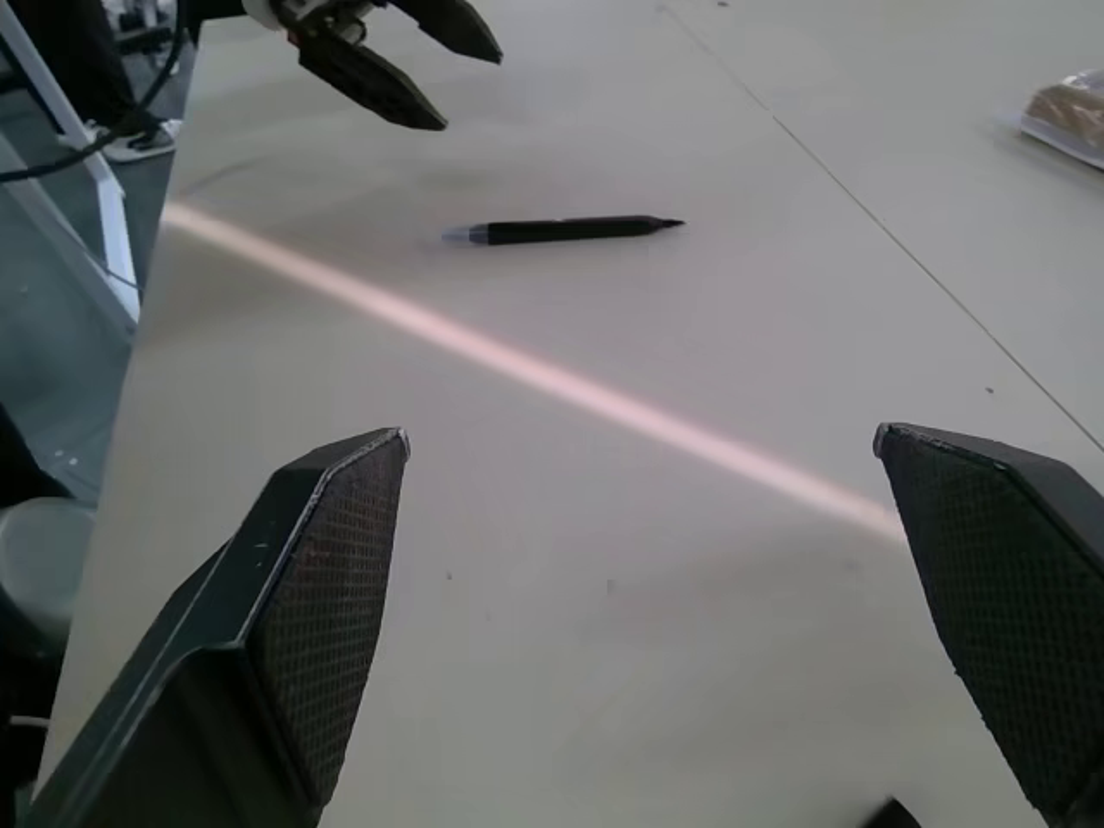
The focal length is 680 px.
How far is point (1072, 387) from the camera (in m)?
0.289
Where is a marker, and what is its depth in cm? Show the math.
Location: (614, 225)
Opposite edges: (444, 236), (683, 223)
Apparent size = sqrt((683 - 444)^2 + (236 - 223)^2) = 239 px
Real size ≈ 13.1 cm
Depth = focal length * real size / apparent size = 680 * 13.1 / 239 = 37.3 cm
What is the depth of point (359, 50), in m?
0.356
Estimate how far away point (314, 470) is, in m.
0.076
